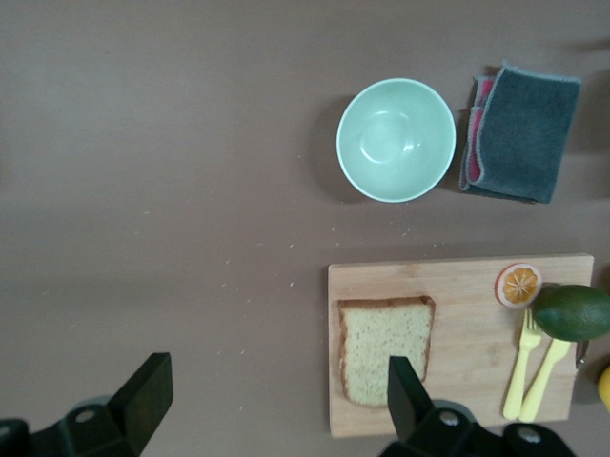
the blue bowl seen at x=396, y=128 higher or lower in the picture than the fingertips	higher
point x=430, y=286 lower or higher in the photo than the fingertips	higher
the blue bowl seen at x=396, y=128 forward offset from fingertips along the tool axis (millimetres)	250
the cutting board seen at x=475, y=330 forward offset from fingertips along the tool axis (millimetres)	287
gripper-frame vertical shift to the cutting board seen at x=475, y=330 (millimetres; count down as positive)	102
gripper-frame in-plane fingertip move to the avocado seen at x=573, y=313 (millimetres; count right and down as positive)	[303, 58]
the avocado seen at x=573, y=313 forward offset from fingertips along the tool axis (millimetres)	227
